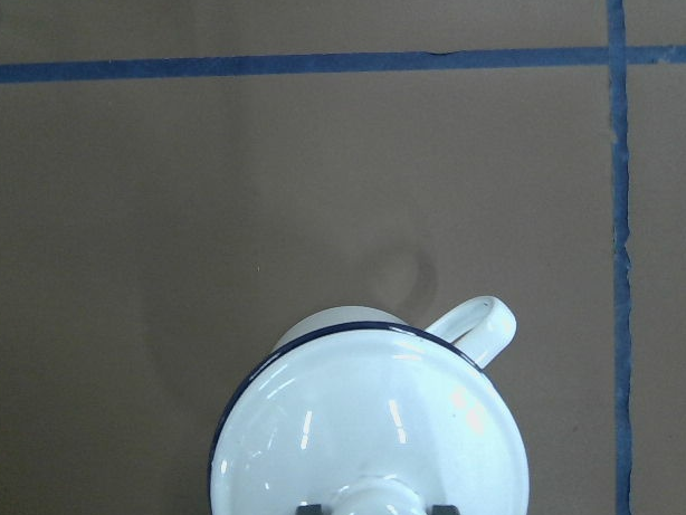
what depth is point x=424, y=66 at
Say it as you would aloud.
Twenty-seven centimetres.

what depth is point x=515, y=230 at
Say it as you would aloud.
Twenty-eight centimetres.

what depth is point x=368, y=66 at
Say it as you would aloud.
Twenty-seven centimetres.

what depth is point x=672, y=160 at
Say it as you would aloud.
Twenty-eight centimetres.

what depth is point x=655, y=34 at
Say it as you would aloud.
Twenty-eight centimetres.

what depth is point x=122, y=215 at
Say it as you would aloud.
Twenty-seven centimetres.

